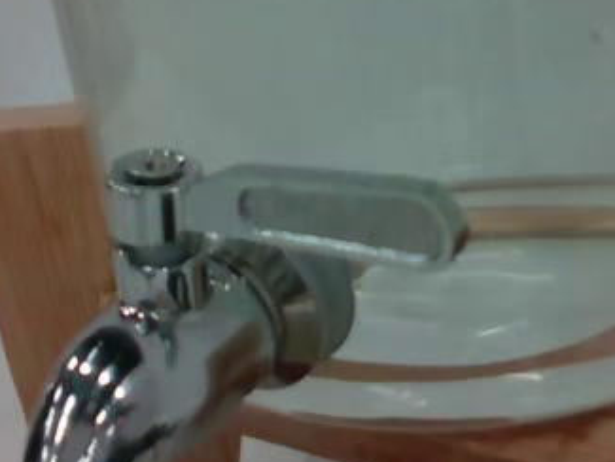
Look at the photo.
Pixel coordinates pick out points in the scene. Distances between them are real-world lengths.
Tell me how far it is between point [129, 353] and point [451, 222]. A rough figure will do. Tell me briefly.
The estimated distance from point [451, 222] to point [129, 353] is 6 cm.
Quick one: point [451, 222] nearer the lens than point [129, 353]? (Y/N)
Y
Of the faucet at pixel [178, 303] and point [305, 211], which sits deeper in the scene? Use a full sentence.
Between point [305, 211] and the faucet at pixel [178, 303], the one that lies farther from the camera is the faucet at pixel [178, 303].
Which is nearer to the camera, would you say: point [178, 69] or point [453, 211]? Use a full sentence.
Comparing how far point [178, 69] and point [453, 211] are from the camera, the nearer is point [453, 211].
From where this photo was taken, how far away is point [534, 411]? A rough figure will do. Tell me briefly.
From the lens, point [534, 411] is about 20 cm away.
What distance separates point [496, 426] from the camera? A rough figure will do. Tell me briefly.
Point [496, 426] appears at a camera distance of 20 cm.
